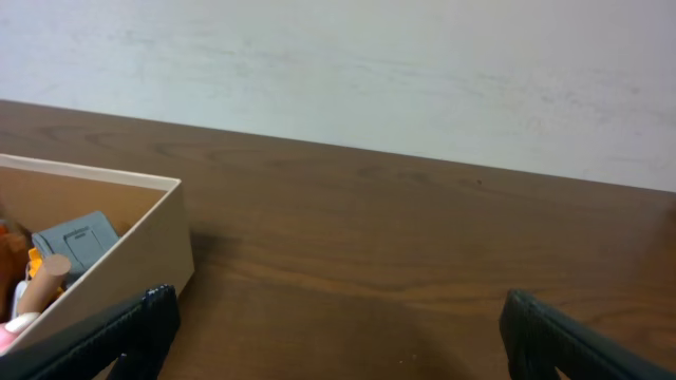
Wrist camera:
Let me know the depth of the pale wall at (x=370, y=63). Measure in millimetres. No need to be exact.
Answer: ~538 millimeters
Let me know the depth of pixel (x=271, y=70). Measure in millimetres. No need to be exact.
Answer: ~558 millimeters
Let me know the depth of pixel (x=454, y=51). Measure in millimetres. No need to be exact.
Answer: ~520 millimeters
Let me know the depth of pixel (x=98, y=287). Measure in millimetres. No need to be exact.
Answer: ~191 millimeters
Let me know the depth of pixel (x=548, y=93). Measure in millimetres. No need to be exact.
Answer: ~539 millimeters
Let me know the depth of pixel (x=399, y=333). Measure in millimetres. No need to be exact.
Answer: ~294 millimeters
